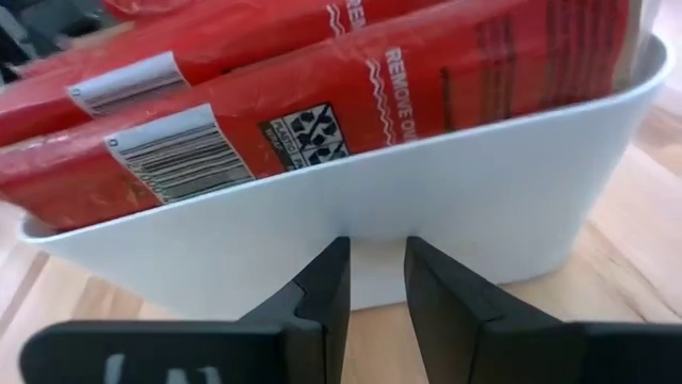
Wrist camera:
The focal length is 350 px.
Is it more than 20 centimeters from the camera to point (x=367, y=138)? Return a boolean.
False
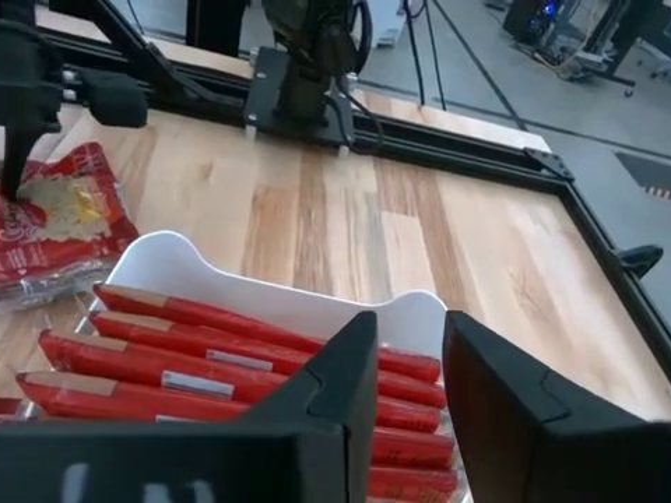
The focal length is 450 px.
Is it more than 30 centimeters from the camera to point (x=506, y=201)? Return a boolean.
True
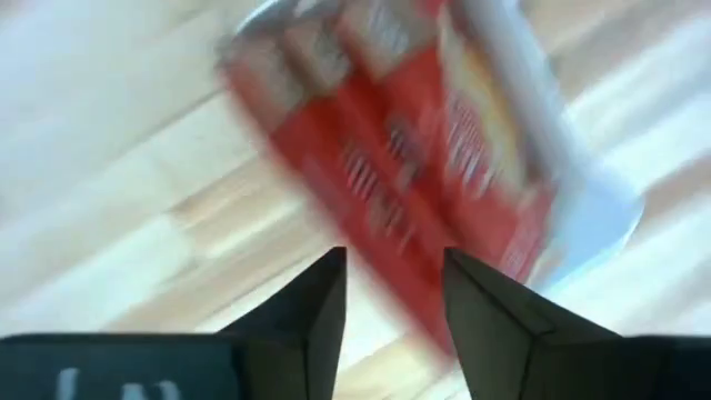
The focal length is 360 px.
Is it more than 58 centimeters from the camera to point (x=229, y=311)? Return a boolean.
False
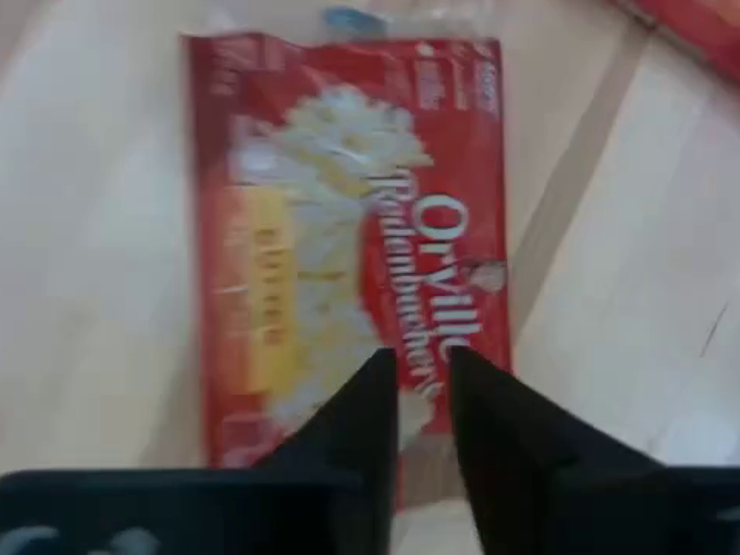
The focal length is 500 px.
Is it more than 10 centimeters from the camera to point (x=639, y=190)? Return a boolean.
True
